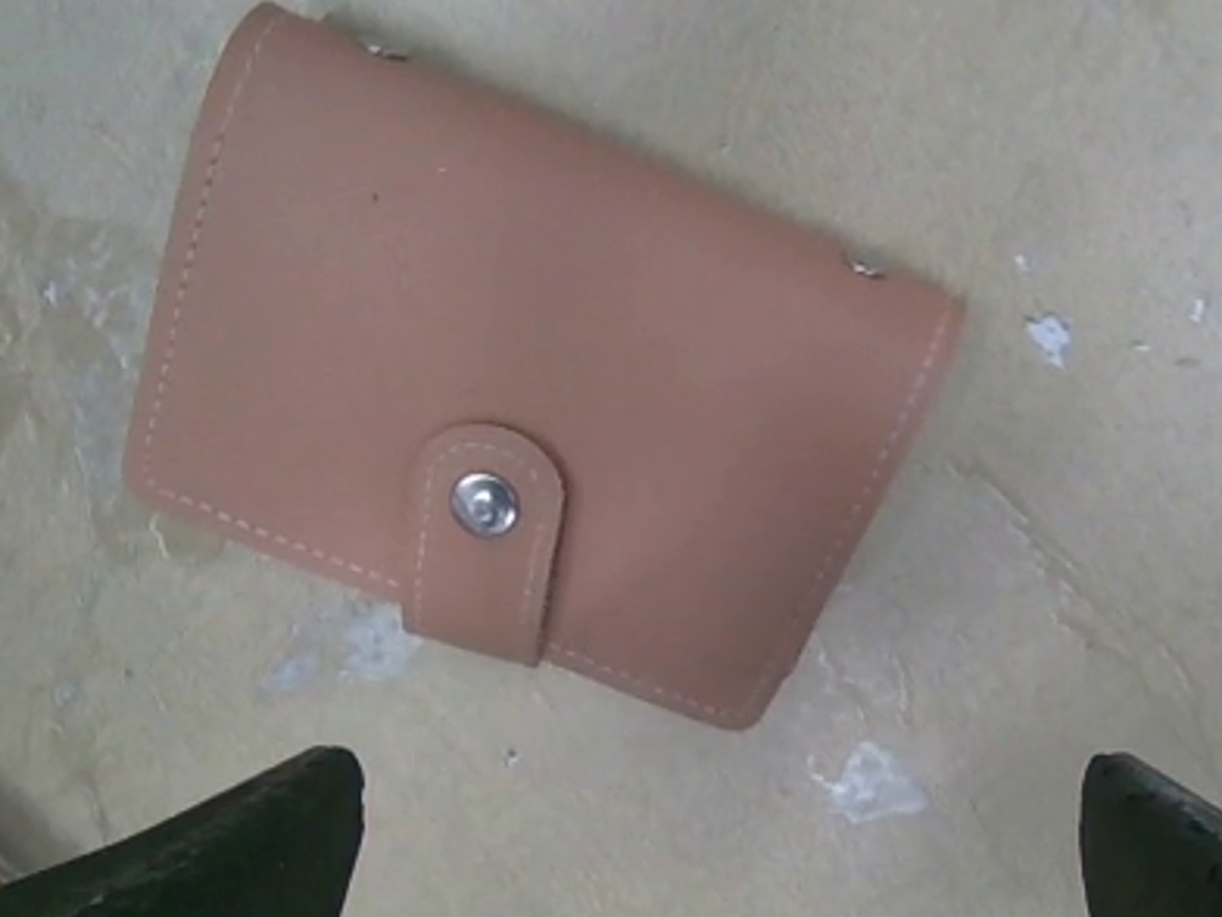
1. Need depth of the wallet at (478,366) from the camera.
0.170 m.
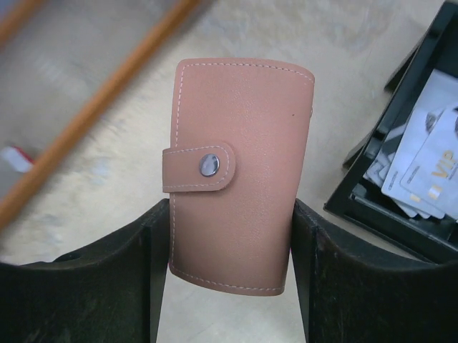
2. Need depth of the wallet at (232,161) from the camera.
0.118 m.
